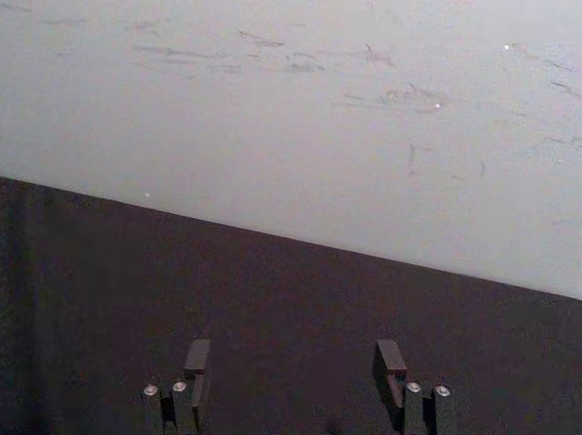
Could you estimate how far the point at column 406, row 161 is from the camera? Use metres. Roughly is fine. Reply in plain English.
The distance between the lens and the point at column 406, row 161 is 0.37 m.

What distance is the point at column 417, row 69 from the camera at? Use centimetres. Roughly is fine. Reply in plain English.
In this image, the depth of the point at column 417, row 69 is roughly 33 cm.

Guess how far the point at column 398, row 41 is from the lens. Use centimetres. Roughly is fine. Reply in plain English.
In camera coordinates, the point at column 398, row 41 has a depth of 33 cm.

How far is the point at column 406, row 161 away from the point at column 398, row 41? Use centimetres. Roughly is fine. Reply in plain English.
From the point at column 406, row 161 to the point at column 398, row 41 it is 10 cm.

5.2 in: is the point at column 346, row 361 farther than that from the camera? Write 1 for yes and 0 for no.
1

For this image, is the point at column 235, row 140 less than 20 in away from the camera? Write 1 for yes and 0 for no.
1

